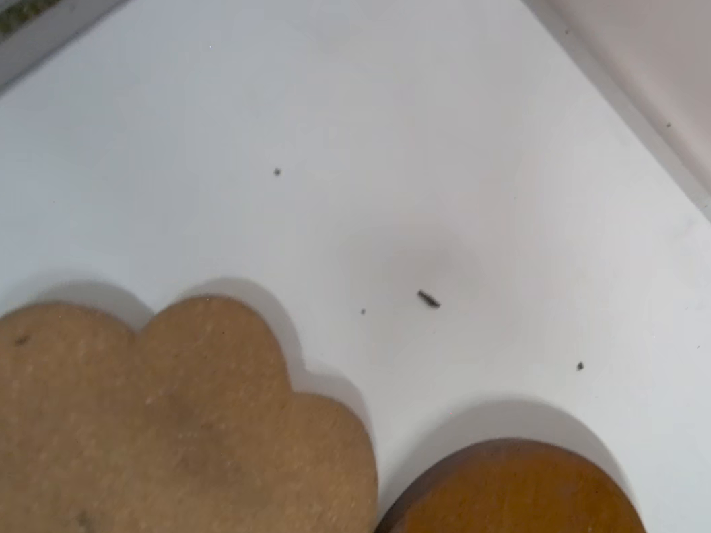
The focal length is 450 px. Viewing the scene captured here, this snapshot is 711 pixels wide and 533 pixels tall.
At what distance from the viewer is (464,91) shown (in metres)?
0.169

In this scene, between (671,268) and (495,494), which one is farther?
(671,268)

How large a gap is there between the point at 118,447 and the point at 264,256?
0.194 feet

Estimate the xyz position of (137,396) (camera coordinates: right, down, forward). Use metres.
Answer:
(-0.054, 0.032, 0.131)

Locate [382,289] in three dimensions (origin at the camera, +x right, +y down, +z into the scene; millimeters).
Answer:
(10, 7, 150)

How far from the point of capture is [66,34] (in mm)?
156

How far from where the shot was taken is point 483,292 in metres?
0.155

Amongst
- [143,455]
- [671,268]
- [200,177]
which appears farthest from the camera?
[671,268]

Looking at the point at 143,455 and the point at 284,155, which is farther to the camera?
the point at 284,155

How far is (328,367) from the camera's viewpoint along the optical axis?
0.472ft

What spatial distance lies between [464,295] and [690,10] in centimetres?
14.5

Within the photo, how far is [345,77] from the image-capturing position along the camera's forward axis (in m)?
0.163

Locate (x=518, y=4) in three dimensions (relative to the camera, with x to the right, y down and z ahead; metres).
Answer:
(0.067, -0.098, 0.181)

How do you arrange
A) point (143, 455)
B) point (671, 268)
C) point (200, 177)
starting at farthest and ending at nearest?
point (671, 268)
point (200, 177)
point (143, 455)

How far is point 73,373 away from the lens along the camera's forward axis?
0.427 ft

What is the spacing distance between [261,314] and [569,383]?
0.358ft

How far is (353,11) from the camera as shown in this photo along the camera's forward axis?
0.168 meters

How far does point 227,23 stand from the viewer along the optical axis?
0.160m

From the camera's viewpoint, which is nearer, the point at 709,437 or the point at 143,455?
the point at 143,455

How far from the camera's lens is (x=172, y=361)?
0.437 ft

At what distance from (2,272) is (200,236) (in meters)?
0.046

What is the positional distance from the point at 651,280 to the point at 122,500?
0.625 feet

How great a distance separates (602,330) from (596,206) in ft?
0.154
